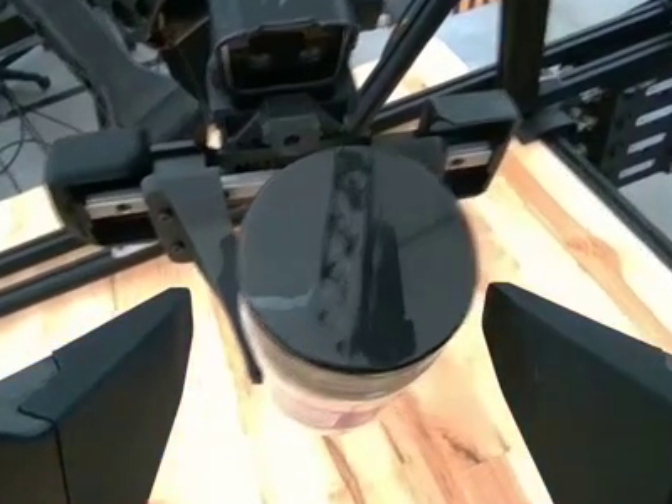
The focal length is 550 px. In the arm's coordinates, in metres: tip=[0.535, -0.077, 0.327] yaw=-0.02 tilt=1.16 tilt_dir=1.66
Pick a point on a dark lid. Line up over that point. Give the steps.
Dark lid: pixel (350, 252)
Where the gripper would land: (345, 309)
Offset right in the picture ≈ 0.003 m
Offset up in the picture ≈ 0.005 m
Picture right, in the arm's axes = (cos(yaw), sin(yaw)) = (cos(-0.02), sin(-0.02)) = (1.000, -0.020)
Picture up, in the arm's axes = (-sin(yaw), cos(yaw)) = (0.020, 1.000)
Move = offset right × picture right + offset up × picture up = 0.003 × (1.000, -0.020) + 0.005 × (0.020, 1.000) = (0.003, 0.005) m
Target = tip + move = (0.535, -0.077) + (0.003, 0.005) = (0.538, -0.072) m
Length of the move = √(0.003² + 0.005²) = 0.006 m
Lined up already (within 0.02 m)? 0.006 < 0.02, so yes
